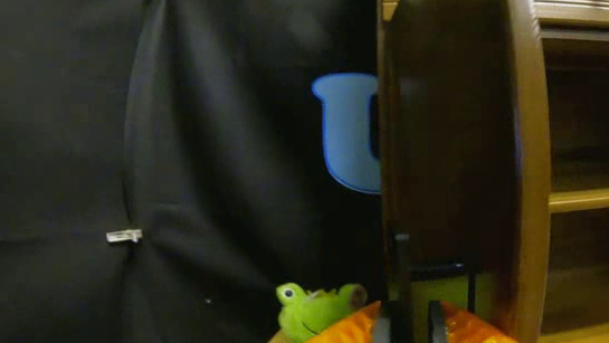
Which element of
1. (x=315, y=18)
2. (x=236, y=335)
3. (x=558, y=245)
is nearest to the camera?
(x=558, y=245)

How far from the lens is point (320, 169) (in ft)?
2.71

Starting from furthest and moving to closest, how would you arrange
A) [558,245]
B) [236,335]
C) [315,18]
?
[236,335], [315,18], [558,245]

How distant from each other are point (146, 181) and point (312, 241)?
1.474 ft

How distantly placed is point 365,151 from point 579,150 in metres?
0.47

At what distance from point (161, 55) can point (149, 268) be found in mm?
625

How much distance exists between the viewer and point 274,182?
2.777 ft

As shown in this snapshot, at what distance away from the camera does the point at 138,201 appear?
847mm

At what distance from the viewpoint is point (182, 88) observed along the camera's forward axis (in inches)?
34.16

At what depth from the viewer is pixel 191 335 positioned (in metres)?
0.89

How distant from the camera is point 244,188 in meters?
0.86

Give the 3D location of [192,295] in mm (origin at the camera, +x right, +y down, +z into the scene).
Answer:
(-321, 378, 892)

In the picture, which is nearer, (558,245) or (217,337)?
(558,245)

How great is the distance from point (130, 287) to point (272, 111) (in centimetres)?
62.4

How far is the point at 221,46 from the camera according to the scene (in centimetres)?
85.9

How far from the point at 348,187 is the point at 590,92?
1.953 ft

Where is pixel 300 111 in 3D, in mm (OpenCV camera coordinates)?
(-13, -158, 825)

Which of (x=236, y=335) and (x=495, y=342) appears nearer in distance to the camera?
(x=495, y=342)

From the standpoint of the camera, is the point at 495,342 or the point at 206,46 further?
the point at 206,46

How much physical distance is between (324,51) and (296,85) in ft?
0.37

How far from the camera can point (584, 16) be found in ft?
0.89

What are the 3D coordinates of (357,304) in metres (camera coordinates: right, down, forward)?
(0.068, 0.231, 0.509)

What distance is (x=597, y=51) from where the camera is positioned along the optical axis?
1.069ft
